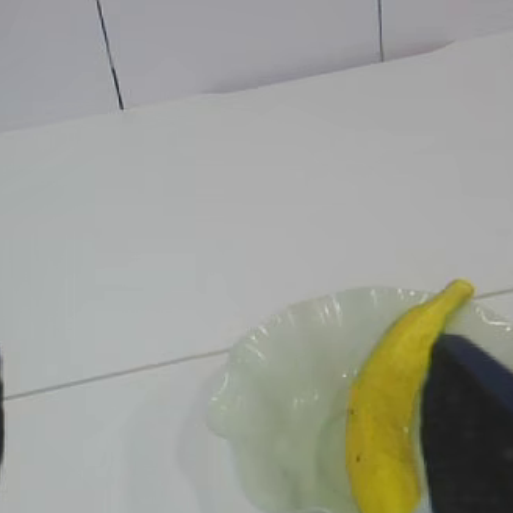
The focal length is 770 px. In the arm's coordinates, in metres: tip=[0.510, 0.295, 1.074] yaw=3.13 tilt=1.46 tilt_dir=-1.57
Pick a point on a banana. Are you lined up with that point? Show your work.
Banana: pixel (394, 410)
Spot straight below the gripper: below the image
Offset right in the image ~ 0.089 m
Offset up in the image ~ 0.267 m
Image right, in the arm's axes = (cos(yaw), sin(yaw)) = (cos(3.13), sin(3.13)) = (-1.000, 0.012)
Image up, in the arm's axes = (-sin(yaw), cos(yaw)) = (-0.012, -1.000)
Move = offset right * image right + offset up * image up = 0.089 * (-1.000, 0.012) + 0.267 * (-0.012, -1.000) = (-0.092, -0.266) m
New position = tip + move = (0.510, 0.295) + (-0.092, -0.266) = (0.418, 0.029) m
Distance to move = sqrt((-0.092)**2 + (-0.266)**2) = 0.281 m
Lined up (within 0.02 m)? 0.281 >= 0.02, so no
